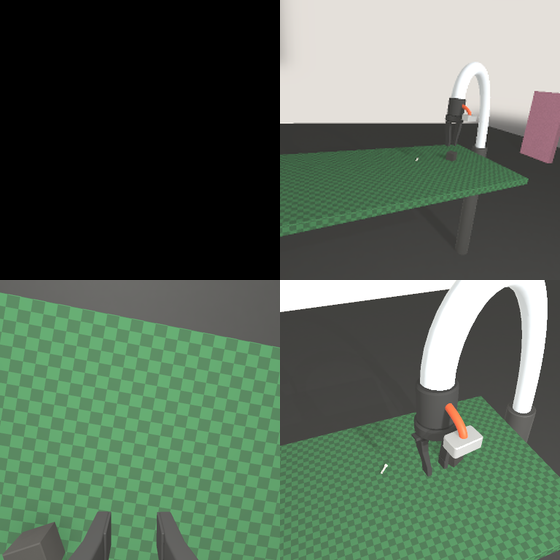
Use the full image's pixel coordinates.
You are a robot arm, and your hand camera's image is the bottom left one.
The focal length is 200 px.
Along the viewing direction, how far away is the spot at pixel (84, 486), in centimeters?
Close to 24.1cm.
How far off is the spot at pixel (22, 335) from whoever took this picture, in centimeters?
It's about 23.1cm away.
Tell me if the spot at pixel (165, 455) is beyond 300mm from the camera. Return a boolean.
False
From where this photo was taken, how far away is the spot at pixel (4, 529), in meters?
Roughly 0.238m.
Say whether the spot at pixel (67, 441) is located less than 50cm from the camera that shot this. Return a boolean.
True
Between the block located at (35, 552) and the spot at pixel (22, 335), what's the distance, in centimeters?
24.4cm
